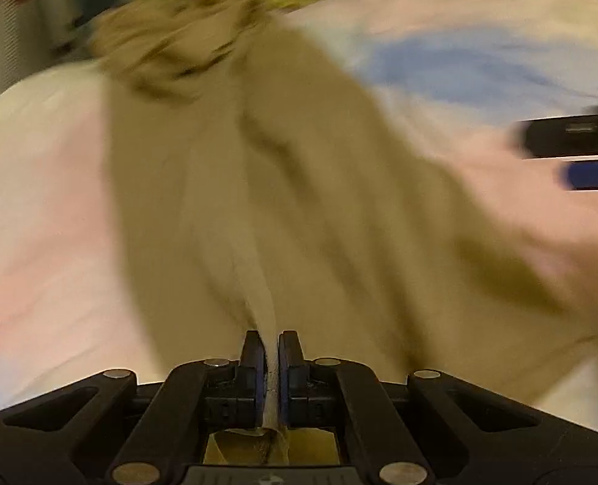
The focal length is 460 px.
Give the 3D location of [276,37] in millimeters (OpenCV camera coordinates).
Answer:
(-28, -266, 546)

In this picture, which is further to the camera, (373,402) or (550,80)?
(550,80)

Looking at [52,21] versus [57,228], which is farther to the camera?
[52,21]

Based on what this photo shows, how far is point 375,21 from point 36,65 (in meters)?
1.304

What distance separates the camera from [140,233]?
34.9 centimetres

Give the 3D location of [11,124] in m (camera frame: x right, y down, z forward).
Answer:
(-0.363, -0.148, 0.475)

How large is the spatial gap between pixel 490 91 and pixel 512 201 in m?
0.208

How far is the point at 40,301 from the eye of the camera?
30.6 centimetres

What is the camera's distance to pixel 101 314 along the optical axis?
0.299 m

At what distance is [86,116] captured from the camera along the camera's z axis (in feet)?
1.543

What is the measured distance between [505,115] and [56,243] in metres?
0.492

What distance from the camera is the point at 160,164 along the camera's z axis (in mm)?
404

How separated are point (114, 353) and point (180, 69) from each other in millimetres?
371

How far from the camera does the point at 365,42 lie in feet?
1.909

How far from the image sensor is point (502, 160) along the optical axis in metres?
0.419

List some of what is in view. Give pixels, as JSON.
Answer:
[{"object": "tan trousers", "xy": [267, 186]}]

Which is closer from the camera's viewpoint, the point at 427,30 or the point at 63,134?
the point at 63,134

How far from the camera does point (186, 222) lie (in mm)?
352
